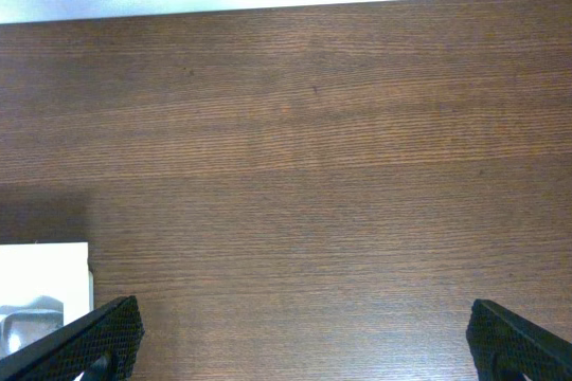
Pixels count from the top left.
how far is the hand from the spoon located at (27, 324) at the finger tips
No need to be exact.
approximately 303 mm
